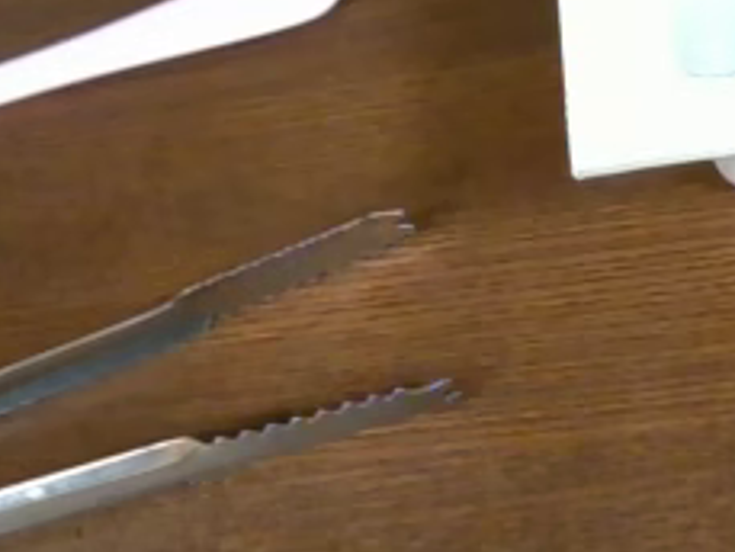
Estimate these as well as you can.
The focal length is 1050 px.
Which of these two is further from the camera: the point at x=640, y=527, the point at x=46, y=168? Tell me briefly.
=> It would be the point at x=46, y=168.
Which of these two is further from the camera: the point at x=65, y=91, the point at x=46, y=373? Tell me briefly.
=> It would be the point at x=65, y=91.
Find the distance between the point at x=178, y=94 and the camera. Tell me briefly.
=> Estimated at 0.267 meters.
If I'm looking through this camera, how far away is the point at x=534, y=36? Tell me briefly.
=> Maybe 0.239 meters.
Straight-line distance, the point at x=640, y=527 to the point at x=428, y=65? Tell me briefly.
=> They're about 0.120 meters apart.
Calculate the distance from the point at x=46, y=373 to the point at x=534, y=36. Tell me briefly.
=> Roughly 0.129 meters in a straight line.
